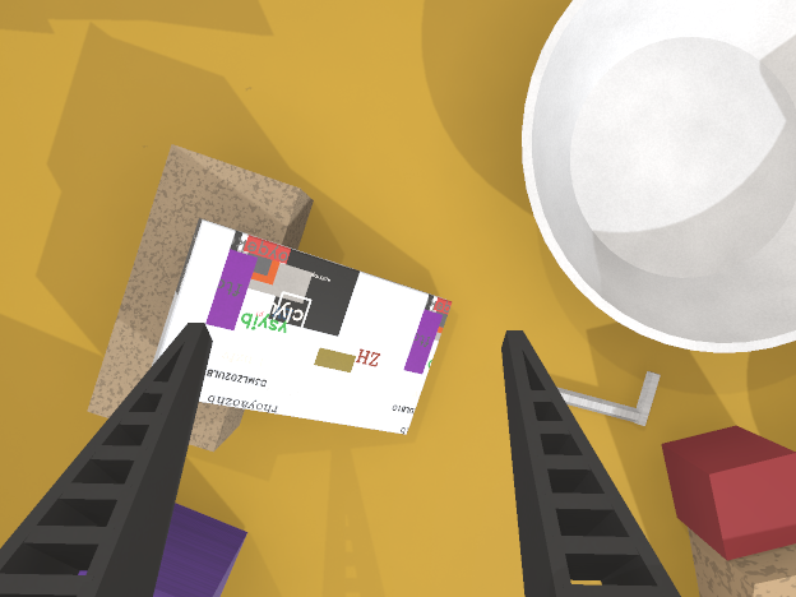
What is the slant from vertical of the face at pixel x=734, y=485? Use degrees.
approximately 90 degrees
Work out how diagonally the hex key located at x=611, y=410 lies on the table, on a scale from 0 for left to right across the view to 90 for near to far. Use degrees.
approximately 15 degrees
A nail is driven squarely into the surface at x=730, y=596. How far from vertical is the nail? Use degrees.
approximately 90 degrees
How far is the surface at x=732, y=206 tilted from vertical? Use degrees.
approximately 90 degrees
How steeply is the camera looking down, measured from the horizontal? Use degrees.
approximately 87 degrees
